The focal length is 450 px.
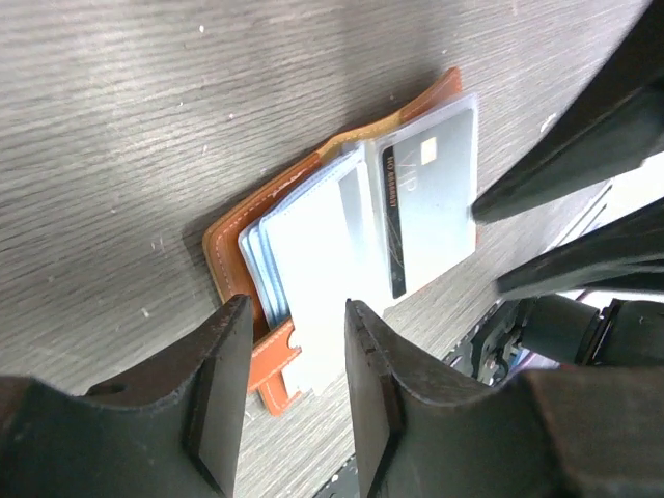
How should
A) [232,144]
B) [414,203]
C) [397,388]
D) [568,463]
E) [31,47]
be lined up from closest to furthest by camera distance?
[568,463]
[397,388]
[31,47]
[232,144]
[414,203]

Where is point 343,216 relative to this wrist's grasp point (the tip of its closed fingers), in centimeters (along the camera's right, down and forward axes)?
(1.6, -3.1, 2.6)

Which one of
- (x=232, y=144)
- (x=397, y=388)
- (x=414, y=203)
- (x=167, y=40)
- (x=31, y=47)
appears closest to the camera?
(x=397, y=388)

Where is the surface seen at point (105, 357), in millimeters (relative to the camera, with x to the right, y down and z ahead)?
(-68, 33, 130)

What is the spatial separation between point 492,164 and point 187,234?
233 mm

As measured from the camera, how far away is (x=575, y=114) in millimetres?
147

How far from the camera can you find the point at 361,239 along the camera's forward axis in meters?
0.189

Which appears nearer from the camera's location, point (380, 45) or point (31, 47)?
point (31, 47)

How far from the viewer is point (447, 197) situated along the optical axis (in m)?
0.213

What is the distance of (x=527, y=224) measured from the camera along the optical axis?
411 millimetres

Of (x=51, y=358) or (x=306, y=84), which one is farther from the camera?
(x=306, y=84)

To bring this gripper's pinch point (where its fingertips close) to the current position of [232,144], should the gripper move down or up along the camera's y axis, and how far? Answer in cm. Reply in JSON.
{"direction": "up", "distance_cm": 5.2}

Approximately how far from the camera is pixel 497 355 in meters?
0.428

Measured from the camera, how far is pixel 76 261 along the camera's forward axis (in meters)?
0.115

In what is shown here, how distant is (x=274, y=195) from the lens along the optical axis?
15.6 cm

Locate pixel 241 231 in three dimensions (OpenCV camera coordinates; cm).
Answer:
(-3.0, -0.6, 14.6)

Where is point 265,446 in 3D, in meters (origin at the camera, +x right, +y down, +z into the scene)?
(-0.032, 0.094, 0.209)

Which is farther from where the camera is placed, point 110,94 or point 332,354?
point 332,354

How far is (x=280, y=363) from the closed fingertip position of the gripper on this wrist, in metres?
0.034

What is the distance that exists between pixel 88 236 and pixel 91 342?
3.3 cm

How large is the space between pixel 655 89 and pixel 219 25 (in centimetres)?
12.4

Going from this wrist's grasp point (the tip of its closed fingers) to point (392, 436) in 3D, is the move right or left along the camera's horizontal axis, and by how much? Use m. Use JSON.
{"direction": "right", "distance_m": 0.021}

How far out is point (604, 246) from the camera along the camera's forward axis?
0.454 feet

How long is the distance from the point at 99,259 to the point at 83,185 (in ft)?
0.070

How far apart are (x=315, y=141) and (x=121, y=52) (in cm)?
7.8

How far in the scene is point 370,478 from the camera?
0.300 ft

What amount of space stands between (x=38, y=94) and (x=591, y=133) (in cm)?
15.4
